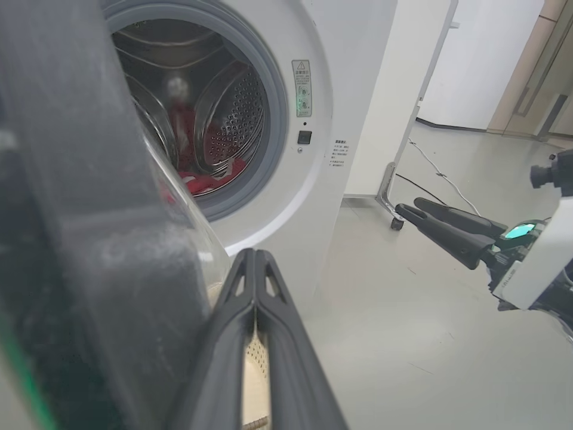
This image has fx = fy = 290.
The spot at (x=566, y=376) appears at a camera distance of 72.0 cm.
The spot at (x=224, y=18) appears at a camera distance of 33.5 cm.
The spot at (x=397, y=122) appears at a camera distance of 112.1 cm.
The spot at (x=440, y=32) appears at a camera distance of 95.0 cm.
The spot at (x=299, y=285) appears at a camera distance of 63.2 cm.
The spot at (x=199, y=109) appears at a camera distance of 67.6 cm.
